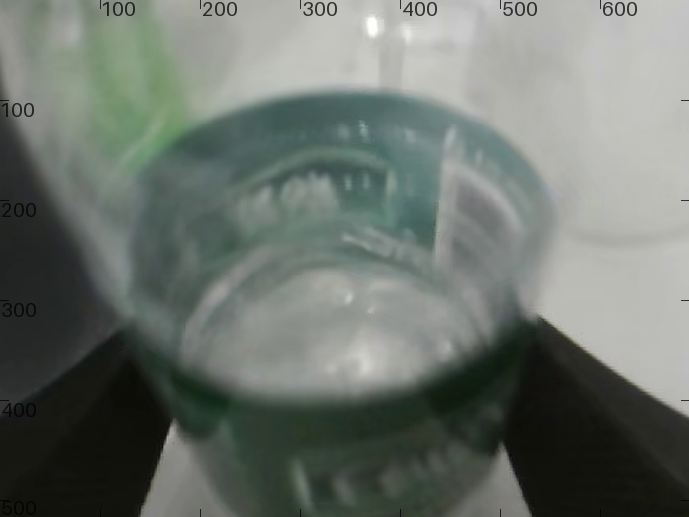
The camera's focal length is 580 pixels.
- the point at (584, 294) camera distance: 15.3 centimetres
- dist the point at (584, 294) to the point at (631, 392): 7.4 centimetres
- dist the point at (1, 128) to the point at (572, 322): 13.4 centimetres
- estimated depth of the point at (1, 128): 10.8 centimetres
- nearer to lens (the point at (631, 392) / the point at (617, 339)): the point at (631, 392)
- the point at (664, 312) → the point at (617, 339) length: 1.6 centimetres
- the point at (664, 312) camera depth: 14.8 centimetres
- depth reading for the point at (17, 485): 6.5 centimetres
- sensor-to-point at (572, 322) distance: 14.8 centimetres
